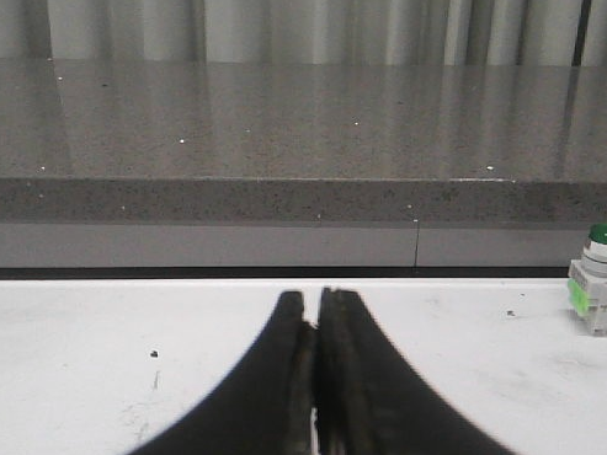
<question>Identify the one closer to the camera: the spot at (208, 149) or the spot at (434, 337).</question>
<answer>spot at (434, 337)</answer>
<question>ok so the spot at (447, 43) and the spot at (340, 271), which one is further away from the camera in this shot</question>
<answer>spot at (447, 43)</answer>
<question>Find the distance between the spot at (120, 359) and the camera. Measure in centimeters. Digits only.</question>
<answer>43.6</answer>
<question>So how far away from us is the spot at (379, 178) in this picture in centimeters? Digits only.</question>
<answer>50.3</answer>
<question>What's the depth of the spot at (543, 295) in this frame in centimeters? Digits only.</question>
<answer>51.5</answer>
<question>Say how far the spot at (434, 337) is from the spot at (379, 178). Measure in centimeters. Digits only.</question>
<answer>13.6</answer>
